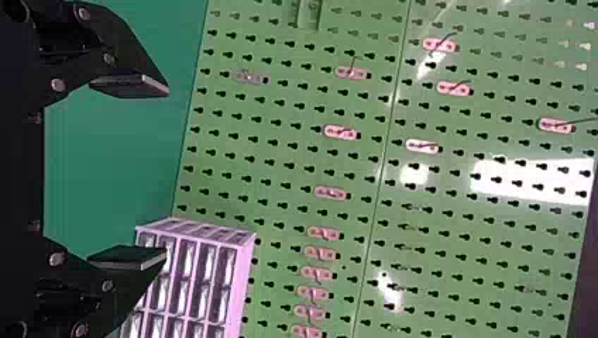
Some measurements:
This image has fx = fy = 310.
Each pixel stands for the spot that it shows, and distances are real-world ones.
How far do you reckon the spot at (258,93) is from the spot at (141,189)? Just about 34.5 cm.
I want to know how far the spot at (82,190) is from the camera. It's about 44.9 cm away.
What's the camera's distance to the spot at (258,93)? Roughly 75.0 cm from the viewpoint.
Find the depth of the spot at (347,128). About 73.8 cm.
how much deeper in the frame is the spot at (418,75) than the spot at (141,189) My estimate is 12.3 cm.
Work out how far the spot at (446,93) is from the camera's viewpoint. The camera is 72.8 cm from the spot at (446,93).
Need depth of the spot at (564,71) from the camera. About 71.5 cm from the camera.
